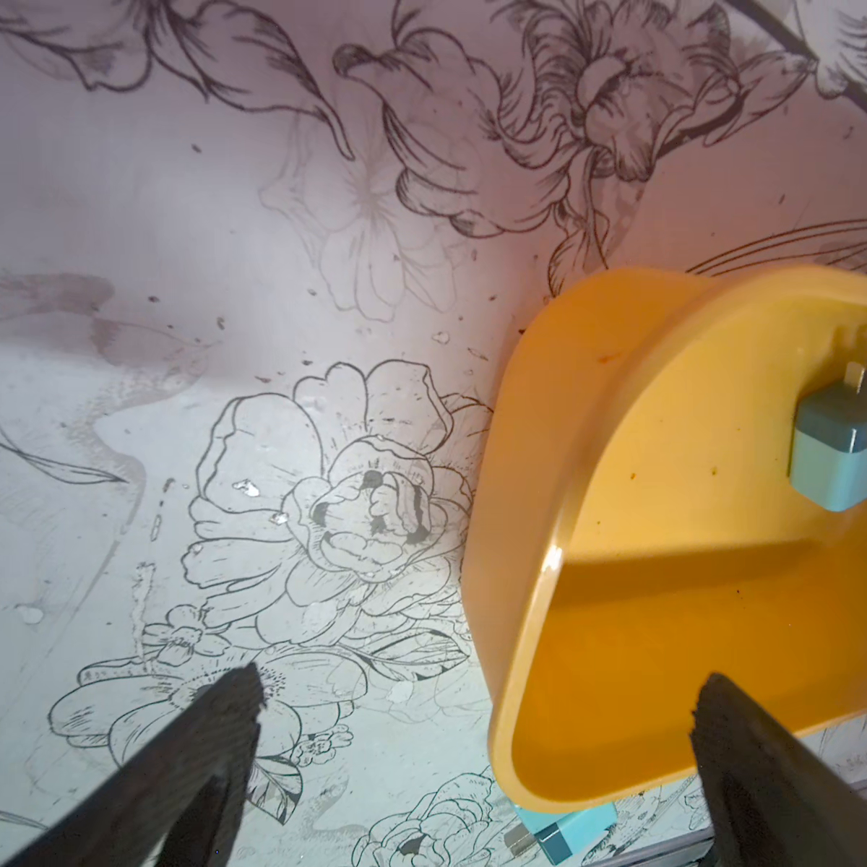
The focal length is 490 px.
Exercise: find the lateral displacement from the fingertips to the yellow tray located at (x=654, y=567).
[A] right: 8.1 centimetres
[B] left: 8.1 centimetres
A
How far must you still advance to be level with the yellow tray?
[A] 11.2 centimetres
[B] 7.9 centimetres
A
